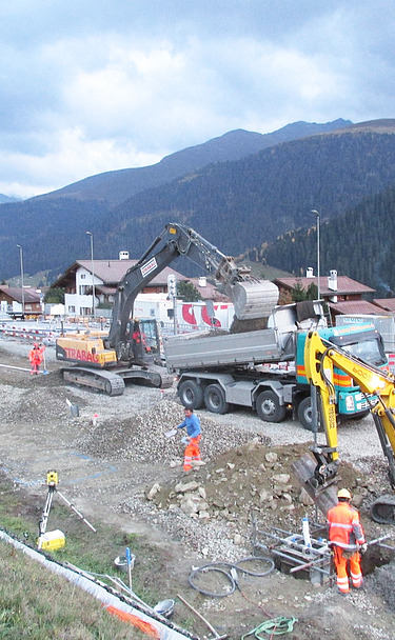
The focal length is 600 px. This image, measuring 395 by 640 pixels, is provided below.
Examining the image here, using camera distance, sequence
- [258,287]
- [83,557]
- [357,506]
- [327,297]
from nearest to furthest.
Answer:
[83,557]
[357,506]
[258,287]
[327,297]

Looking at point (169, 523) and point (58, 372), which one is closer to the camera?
point (169, 523)

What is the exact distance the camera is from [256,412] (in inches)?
671

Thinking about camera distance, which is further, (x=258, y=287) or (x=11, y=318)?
(x=11, y=318)

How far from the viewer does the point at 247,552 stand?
8.48m

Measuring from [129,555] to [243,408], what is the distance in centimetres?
1048

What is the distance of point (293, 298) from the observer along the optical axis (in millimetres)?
43812

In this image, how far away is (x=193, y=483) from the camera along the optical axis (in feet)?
33.3

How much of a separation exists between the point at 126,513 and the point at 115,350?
1151 cm

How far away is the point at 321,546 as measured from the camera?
8.27 meters

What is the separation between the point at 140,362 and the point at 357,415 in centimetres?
891

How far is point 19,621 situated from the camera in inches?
202

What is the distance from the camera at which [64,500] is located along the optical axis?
33.1 feet

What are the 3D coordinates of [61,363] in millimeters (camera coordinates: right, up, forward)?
(-6613, -2127, 29203)

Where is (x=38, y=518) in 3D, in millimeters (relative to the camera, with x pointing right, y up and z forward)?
(-2626, -3278, 9906)

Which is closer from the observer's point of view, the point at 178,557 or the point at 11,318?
the point at 178,557

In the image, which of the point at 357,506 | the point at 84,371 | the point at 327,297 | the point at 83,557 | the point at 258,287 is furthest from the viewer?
the point at 327,297

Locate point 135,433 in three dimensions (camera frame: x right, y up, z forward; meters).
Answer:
(-1.43, -2.60, 13.77)

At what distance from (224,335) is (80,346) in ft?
22.9

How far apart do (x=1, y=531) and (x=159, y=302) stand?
98.8 ft

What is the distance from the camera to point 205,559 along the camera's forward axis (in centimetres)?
827

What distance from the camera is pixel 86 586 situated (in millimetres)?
6402

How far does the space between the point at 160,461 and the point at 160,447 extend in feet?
1.73
